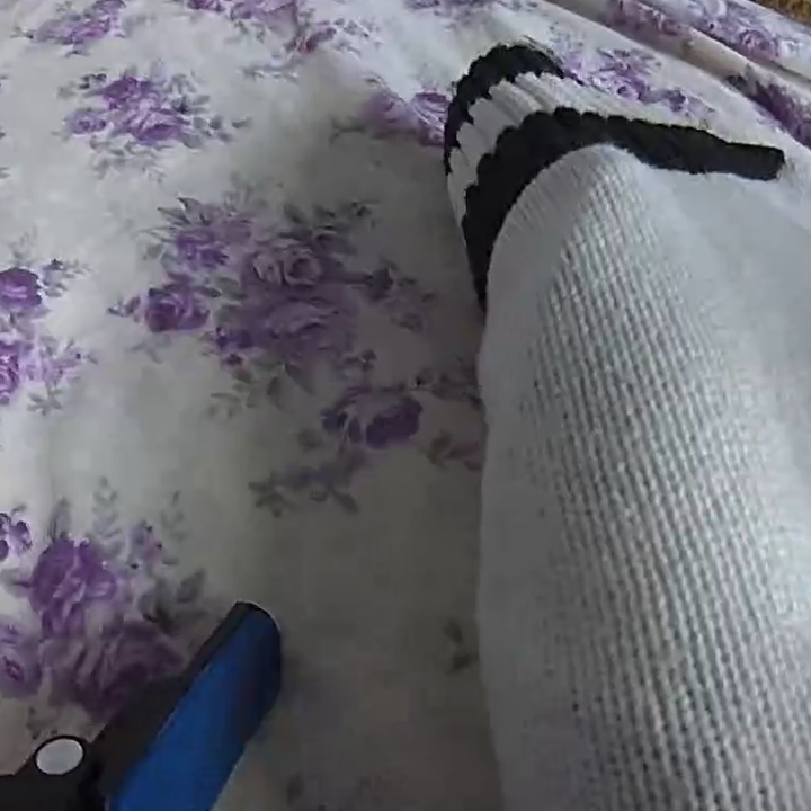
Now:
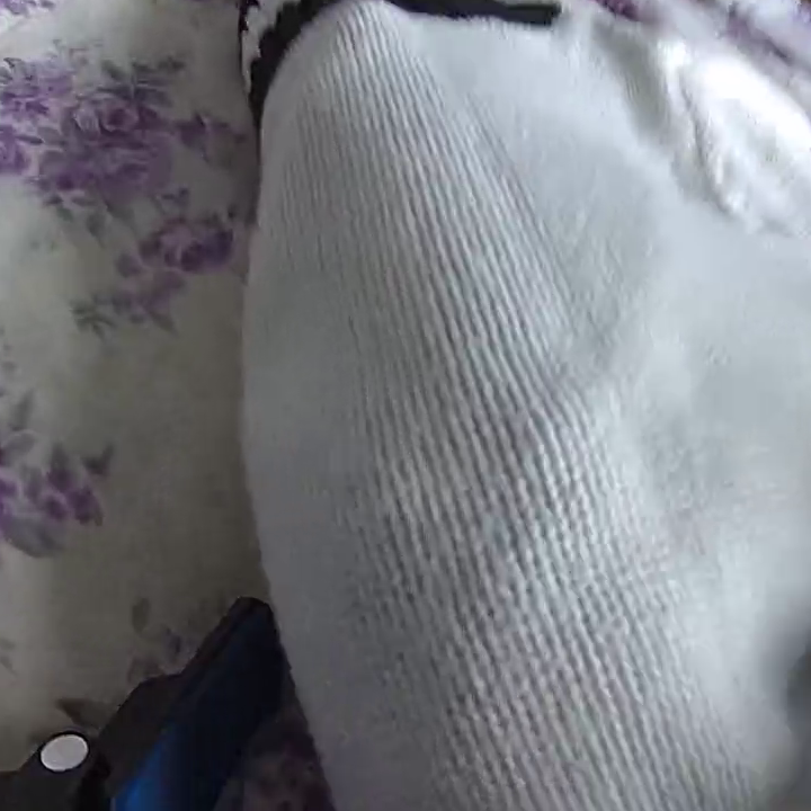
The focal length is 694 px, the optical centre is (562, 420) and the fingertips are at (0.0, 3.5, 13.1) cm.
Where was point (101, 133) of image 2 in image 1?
[283, 285]
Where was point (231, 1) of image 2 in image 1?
[415, 138]
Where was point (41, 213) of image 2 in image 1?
[218, 374]
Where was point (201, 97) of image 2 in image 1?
[386, 248]
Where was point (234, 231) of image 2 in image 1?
[423, 402]
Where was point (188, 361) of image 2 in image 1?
[372, 547]
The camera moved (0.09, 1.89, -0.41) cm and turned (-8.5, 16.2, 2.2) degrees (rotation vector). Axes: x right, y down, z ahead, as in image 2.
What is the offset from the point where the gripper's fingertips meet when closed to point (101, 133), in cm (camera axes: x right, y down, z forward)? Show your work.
Match in image 1: (283, 285)
Lens distortion: too large to triangulate
Estimated depth ≈ 12.8 cm
Right of the camera ≈ -11.0 cm
Down from the camera ≈ -6.8 cm
From the fingertips = (right, down, depth) - fingertips = (-11.0, -6.8, 12.8) - (0.0, 3.5, 13.1) = (-11.0, -10.3, -0.3) cm
Is that point where the fingertips would close? no
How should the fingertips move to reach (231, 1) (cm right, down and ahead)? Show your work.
Match in image 1: (415, 138)
Lens distortion: too large to triangulate
Estimated depth ≈ 17.2 cm
Right of the camera ≈ -10.5 cm
Down from the camera ≈ -13.3 cm
From the fingertips = (right, down, depth) - fingertips = (-10.5, -13.3, 17.2) - (0.0, 3.5, 13.1) = (-10.5, -16.8, 4.1) cm
Is that point where the fingertips would close? no
